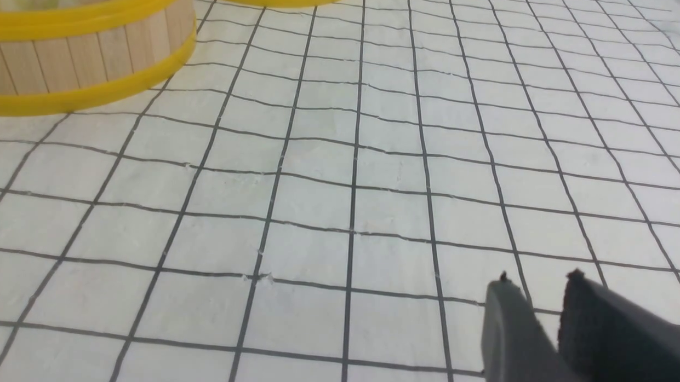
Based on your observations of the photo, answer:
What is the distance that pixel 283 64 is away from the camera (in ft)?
1.40

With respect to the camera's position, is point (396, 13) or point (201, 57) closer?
point (201, 57)

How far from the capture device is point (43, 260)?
25.5 centimetres

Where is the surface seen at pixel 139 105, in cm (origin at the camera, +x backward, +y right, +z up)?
(-35.9, -14.3, 6.1)

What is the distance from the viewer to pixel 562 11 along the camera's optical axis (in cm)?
59.4

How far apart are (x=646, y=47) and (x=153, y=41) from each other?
50.6cm

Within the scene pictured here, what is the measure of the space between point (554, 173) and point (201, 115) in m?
0.26

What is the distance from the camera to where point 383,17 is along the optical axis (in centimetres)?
52.3

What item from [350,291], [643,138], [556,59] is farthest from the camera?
[556,59]

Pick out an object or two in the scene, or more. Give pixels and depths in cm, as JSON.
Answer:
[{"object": "steamer", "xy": [68, 64], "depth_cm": 32.5}]

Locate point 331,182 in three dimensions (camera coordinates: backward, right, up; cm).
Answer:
(-32.2, -0.5, 0.6)

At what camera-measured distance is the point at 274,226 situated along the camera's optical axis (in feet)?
0.95

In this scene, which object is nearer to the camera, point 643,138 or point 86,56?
point 86,56

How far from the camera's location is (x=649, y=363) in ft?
0.26

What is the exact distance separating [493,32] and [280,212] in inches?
13.95

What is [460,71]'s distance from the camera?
1.491ft

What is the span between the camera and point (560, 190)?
0.34 m

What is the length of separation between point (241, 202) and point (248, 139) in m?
0.06
